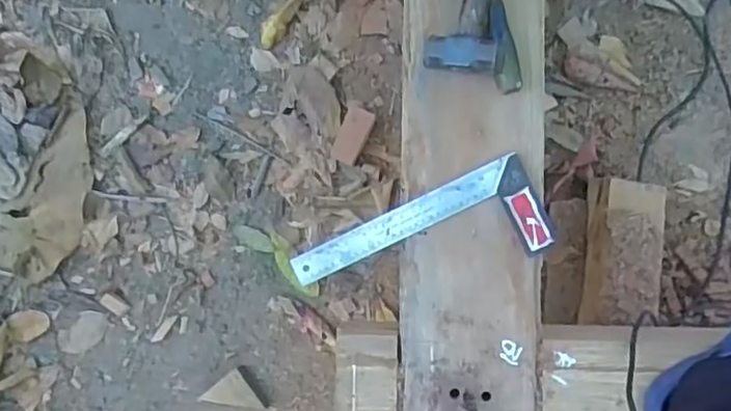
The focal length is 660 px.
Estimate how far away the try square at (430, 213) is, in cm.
78.9
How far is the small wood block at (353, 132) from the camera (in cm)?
115.6
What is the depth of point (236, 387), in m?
1.170
